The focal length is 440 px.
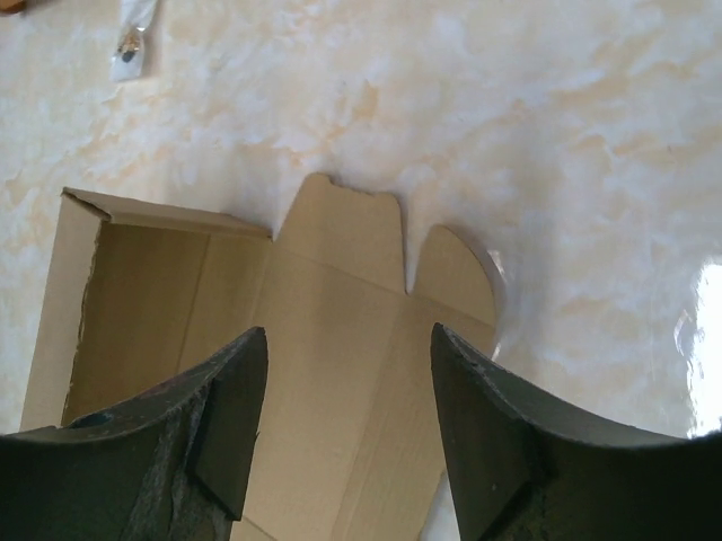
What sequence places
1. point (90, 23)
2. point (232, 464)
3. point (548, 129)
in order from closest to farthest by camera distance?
point (232, 464), point (548, 129), point (90, 23)

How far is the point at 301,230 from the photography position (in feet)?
0.839

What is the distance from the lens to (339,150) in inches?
9.60

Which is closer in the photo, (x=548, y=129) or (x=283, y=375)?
(x=548, y=129)

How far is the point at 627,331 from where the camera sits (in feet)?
0.601

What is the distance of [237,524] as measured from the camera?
278 mm

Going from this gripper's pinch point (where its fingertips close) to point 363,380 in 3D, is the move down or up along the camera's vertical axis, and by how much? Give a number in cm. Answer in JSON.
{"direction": "down", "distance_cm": 3.7}

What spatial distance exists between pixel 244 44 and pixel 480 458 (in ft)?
0.901

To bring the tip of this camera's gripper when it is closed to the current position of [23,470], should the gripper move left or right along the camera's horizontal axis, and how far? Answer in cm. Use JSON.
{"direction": "left", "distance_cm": 2.9}

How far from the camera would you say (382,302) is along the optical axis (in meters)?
0.233

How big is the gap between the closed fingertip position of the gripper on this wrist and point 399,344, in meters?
0.085

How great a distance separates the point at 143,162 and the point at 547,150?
10.61 inches

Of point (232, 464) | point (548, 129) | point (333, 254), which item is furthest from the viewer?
point (333, 254)

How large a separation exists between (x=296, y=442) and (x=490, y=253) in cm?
15.5

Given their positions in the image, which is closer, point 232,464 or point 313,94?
point 232,464

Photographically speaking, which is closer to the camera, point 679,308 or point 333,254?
point 679,308

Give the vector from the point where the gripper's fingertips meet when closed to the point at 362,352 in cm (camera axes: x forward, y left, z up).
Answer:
(9.0, -0.5, -2.2)

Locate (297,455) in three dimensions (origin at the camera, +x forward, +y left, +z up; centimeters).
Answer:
(25.7, 3.7, -10.6)

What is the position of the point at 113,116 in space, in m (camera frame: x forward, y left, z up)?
(0.331, 0.187, 0.119)

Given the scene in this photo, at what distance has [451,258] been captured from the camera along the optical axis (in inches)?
8.47

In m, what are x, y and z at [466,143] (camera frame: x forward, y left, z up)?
(0.212, -0.051, 0.063)

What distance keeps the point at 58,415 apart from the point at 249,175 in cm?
16.2

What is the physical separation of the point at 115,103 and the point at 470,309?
0.996ft

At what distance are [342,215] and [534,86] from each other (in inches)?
4.44

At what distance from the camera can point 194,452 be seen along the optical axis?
0.262ft

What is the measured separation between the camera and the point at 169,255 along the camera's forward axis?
26.0 cm

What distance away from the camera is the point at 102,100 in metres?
0.337
